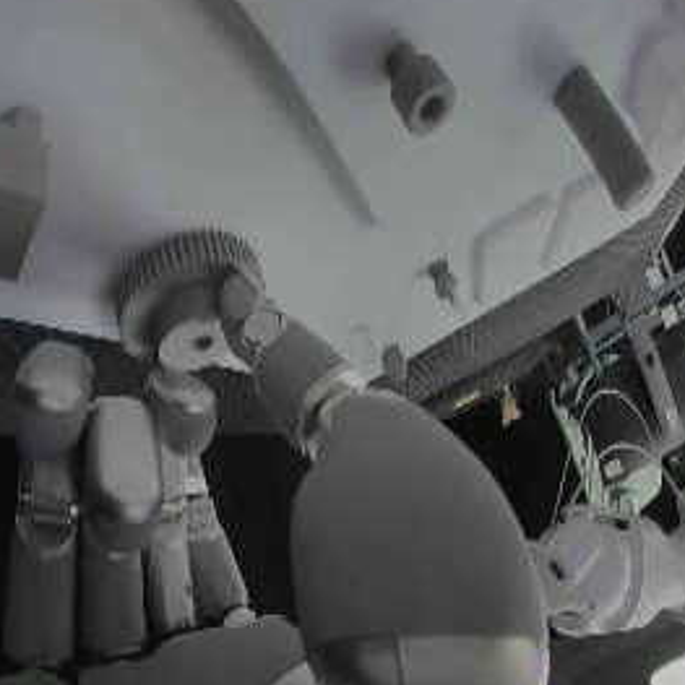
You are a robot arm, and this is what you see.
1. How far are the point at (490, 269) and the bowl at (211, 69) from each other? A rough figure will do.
I don't see the bowl anywhere in the frame.
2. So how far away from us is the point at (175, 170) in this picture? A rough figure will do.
91 mm
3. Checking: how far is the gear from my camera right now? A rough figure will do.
113 mm
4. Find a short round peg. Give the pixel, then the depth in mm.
(418, 84), 73 mm
